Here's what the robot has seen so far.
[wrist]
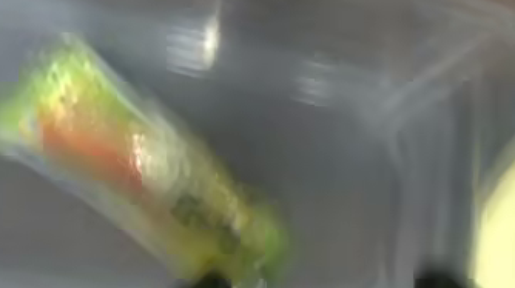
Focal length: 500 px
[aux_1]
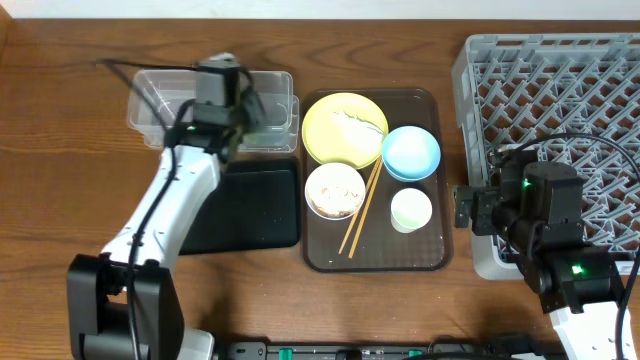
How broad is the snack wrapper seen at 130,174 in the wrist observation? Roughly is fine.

50 millimetres

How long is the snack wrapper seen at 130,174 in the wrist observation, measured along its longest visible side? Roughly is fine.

143 millimetres

